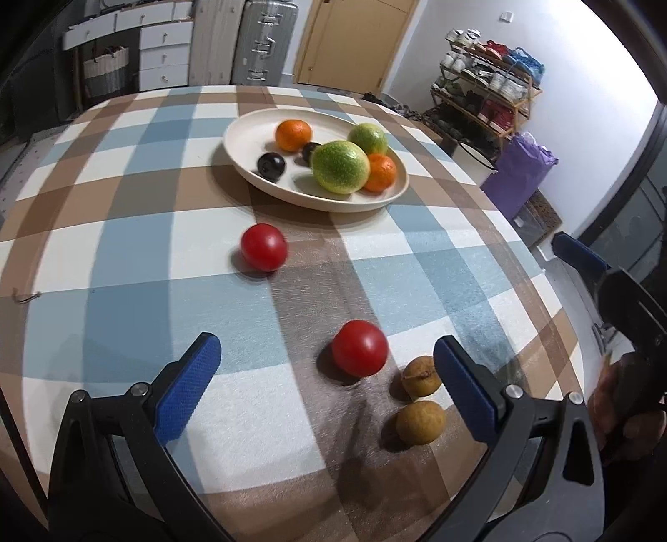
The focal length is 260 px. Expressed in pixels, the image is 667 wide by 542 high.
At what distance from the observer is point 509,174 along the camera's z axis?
1048mm

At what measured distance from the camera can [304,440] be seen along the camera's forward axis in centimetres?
11.0

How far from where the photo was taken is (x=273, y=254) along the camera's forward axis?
6.04 inches

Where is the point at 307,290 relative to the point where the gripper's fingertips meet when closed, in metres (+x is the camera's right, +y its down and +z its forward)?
(-0.012, -0.015, 0.038)

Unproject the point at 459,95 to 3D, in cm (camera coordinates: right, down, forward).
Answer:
(86.2, -107.8, 124.8)

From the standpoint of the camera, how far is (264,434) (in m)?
0.107

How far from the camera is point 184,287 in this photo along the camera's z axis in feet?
0.468

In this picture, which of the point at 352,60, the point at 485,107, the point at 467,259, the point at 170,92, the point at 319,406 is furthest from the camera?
the point at 352,60

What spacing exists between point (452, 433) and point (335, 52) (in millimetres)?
2538

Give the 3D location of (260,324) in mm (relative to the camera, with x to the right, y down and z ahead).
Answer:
(-39, 37, 145)

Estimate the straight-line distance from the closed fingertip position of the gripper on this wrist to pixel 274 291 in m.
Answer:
0.047

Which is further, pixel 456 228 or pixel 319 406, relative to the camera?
pixel 456 228

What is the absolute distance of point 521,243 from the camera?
320mm

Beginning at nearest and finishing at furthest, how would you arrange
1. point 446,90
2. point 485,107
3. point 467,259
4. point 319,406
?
point 319,406 < point 467,259 < point 485,107 < point 446,90

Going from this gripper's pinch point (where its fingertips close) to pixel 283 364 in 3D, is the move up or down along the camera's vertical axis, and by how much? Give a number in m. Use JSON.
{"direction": "down", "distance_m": 0.023}

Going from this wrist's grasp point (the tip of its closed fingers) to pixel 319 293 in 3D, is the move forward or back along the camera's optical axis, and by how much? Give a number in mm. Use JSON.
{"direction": "forward", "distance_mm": 39}

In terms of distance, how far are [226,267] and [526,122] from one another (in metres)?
1.759

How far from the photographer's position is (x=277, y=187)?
0.182 metres

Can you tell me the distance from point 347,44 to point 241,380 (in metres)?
2.539

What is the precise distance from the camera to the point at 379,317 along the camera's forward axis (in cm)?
17.1

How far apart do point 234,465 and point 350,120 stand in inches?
18.32

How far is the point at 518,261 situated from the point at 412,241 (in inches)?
7.65

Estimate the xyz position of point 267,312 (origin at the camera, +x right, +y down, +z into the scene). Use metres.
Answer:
(-0.036, 0.031, 0.151)

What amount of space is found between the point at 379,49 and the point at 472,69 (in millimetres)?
1170

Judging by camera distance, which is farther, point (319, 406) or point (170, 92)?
point (170, 92)

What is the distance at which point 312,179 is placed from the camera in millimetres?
240

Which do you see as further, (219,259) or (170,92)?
(170,92)
